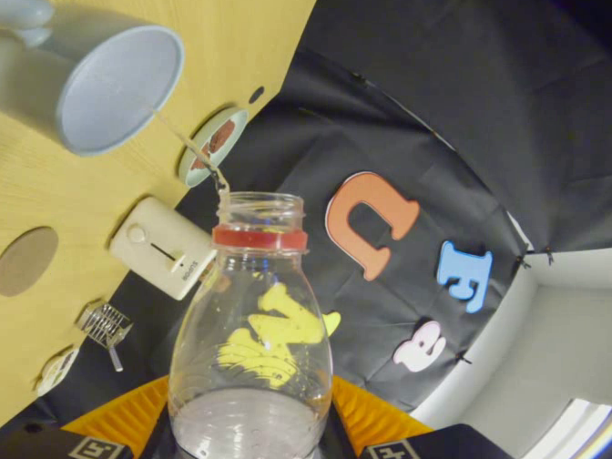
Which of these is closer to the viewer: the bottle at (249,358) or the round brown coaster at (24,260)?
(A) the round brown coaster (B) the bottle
B
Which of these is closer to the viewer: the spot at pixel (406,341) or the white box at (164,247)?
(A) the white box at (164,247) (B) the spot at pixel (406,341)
A
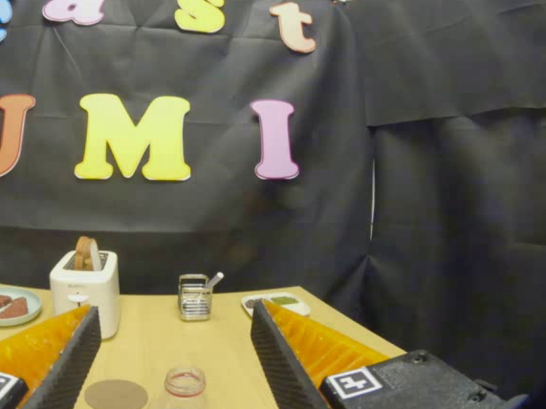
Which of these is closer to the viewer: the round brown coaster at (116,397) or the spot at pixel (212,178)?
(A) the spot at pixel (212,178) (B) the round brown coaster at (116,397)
B
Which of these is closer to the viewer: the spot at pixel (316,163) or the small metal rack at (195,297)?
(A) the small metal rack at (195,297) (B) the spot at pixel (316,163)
A
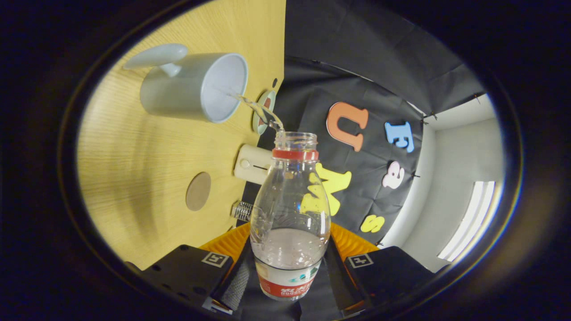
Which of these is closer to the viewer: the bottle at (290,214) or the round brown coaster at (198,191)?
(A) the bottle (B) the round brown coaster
A
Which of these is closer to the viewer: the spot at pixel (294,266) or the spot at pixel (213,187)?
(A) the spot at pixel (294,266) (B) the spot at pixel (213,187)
A
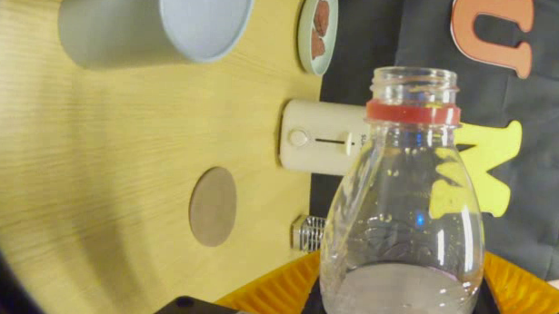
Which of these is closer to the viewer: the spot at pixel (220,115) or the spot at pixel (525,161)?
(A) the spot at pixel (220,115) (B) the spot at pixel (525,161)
A
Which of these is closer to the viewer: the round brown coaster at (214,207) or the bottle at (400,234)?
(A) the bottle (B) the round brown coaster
A
